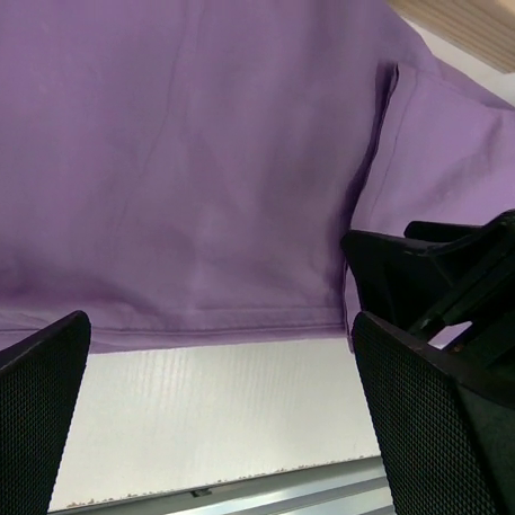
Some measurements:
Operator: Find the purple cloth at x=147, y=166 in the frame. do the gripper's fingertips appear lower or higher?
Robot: Lower.
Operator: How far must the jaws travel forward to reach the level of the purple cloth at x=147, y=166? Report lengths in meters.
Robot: 0.096 meters.
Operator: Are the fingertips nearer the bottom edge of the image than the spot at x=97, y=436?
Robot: No.
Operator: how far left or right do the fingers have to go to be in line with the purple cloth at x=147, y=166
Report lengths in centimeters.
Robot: Left 3.6 centimeters.
